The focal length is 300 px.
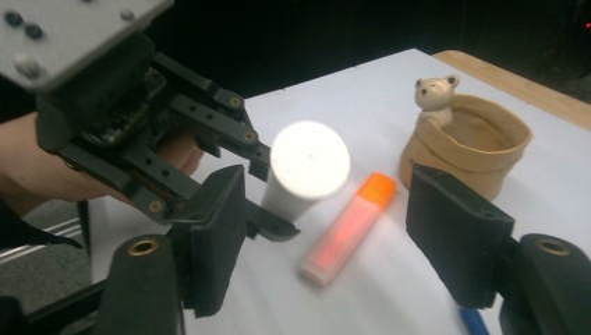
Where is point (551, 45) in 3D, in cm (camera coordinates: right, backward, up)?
(110.6, -130.2, 52.8)

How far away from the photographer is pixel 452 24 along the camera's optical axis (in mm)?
1265

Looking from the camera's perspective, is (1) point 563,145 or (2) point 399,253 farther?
(1) point 563,145

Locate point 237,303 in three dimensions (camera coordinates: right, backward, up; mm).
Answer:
(-41, -212, -96)

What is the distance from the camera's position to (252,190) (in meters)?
0.290

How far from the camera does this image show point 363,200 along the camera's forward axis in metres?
0.257

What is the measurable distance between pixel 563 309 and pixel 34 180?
0.243 m

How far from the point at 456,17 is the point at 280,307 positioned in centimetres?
143.2

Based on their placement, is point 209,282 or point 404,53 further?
point 404,53

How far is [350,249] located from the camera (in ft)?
0.753

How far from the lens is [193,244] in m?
0.066

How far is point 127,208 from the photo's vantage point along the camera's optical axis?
278 millimetres

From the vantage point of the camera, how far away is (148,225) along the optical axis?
26.5cm

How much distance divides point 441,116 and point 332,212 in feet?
0.385

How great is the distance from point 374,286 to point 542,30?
60.67 inches

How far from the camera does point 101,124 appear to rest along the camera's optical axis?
14.6cm

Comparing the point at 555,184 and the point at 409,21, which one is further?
the point at 409,21

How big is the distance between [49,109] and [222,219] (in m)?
0.127

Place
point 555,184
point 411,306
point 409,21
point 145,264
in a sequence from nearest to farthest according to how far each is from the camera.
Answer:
point 145,264, point 411,306, point 555,184, point 409,21

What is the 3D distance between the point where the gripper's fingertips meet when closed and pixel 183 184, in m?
0.072

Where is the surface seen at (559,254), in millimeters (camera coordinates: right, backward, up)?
(53, -60, -17)

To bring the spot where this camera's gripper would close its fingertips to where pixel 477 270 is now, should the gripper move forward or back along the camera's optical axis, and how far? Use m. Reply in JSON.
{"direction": "back", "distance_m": 0.044}

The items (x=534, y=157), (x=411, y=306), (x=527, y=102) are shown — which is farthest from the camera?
(x=527, y=102)

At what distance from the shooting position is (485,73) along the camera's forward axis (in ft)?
1.576

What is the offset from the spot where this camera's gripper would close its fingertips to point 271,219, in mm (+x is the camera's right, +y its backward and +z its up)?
(-21, -39, -20)

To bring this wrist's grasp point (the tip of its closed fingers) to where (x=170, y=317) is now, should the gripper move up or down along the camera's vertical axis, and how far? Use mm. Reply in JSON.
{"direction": "down", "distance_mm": 18}

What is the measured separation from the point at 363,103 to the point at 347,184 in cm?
14.8
